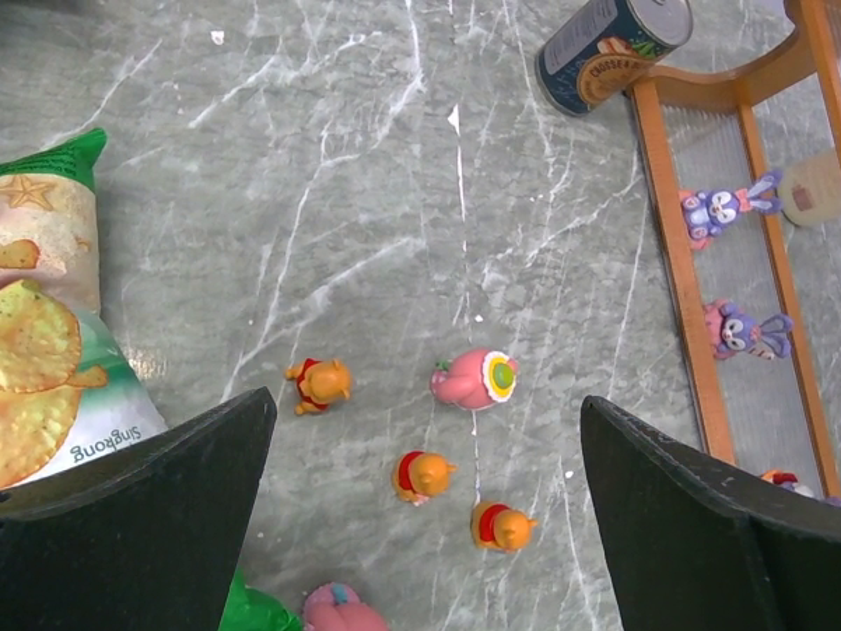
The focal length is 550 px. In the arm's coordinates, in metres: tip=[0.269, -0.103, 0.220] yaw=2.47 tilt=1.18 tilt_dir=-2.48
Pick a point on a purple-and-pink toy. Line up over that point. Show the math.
Purple-and-pink toy: pixel (735, 332)
Where the gripper would land: (264, 439)
Offset right in the image ≈ 0.395 m
Offset up in the image ≈ 0.109 m
Image right, in the arm's axes = (cos(yaw), sin(yaw)) = (cos(2.47), sin(2.47)) = (-0.783, 0.622)
Image up, in the arm's axes = (-sin(yaw), cos(yaw)) = (-0.622, -0.783)
Move = offset right × image right + offset up × image up = 0.395 × (-0.783, 0.622) + 0.109 × (-0.622, -0.783) = (-0.377, 0.160) m
New position = tip + move = (0.269, -0.103) + (-0.377, 0.160) = (-0.108, 0.057) m
Length of the move = √((-0.377)² + 0.160²) = 0.410 m
Already lined up (within 0.02 m)? 0.410 ≥ 0.02, so no
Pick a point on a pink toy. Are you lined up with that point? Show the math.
Pink toy: pixel (477, 381)
Where the gripper would land: (264, 439)
Offset right in the image ≈ 0.114 m
Offset up in the image ≈ 0.038 m
Image right, in the arm's axes = (cos(yaw), sin(yaw)) = (cos(2.47), sin(2.47)) = (-0.783, 0.622)
Image up, in the arm's axes = (-sin(yaw), cos(yaw)) = (-0.622, -0.783)
Move = offset right × image right + offset up × image up = 0.114 × (-0.783, 0.622) + 0.038 × (-0.622, -0.783) = (-0.113, 0.041) m
New position = tip + move = (0.269, -0.103) + (-0.113, 0.041) = (0.156, -0.062) m
Length of the move = √((-0.113)² + 0.041²) = 0.120 m
Lined up (within 0.02 m)? 0.120 ≥ 0.02, so no
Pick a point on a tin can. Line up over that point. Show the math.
Tin can: pixel (613, 41)
Where the gripper would land: (264, 439)
Offset right in the image ≈ 0.213 m
Offset up in the image ≈ 0.304 m
Image right, in the arm's axes = (cos(yaw), sin(yaw)) = (cos(2.47), sin(2.47)) = (-0.783, 0.622)
Image up, in the arm's axes = (-sin(yaw), cos(yaw)) = (-0.622, -0.783)
Move = offset right × image right + offset up × image up = 0.213 × (-0.783, 0.622) + 0.304 × (-0.622, -0.783) = (-0.356, -0.106) m
New position = tip + move = (0.269, -0.103) + (-0.356, -0.106) = (-0.087, -0.209) m
Length of the move = √((-0.356)² + (-0.106)²) = 0.371 m
Already lined up (within 0.02 m)? 0.371 ≥ 0.02, so no
